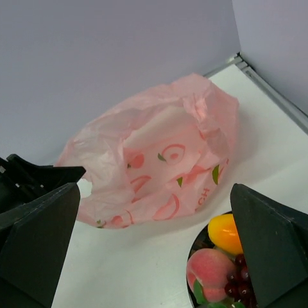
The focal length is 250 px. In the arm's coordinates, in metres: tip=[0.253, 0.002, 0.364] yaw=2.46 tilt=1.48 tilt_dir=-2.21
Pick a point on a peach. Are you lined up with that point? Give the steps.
Peach: pixel (210, 272)
Spot straight below the gripper: (236, 274)
Offset right in the image ~ -0.035 m
Offset up in the image ~ 0.004 m
Image right, in the arm's axes = (cos(yaw), sin(yaw)) = (cos(2.46), sin(2.46)) = (-0.777, 0.630)
Image up, in the arm's axes = (-sin(yaw), cos(yaw)) = (-0.630, -0.777)
Move = offset right * image right + offset up * image up = -0.035 * (-0.777, 0.630) + 0.004 * (-0.630, -0.777) = (0.025, -0.025) m
Target = tip + move = (0.253, 0.002) + (0.025, -0.025) = (0.278, -0.023) m
Length of the move = sqrt(0.025**2 + (-0.025)**2) = 0.035 m
Lined up (within 0.02 m)? 0.035 >= 0.02, so no
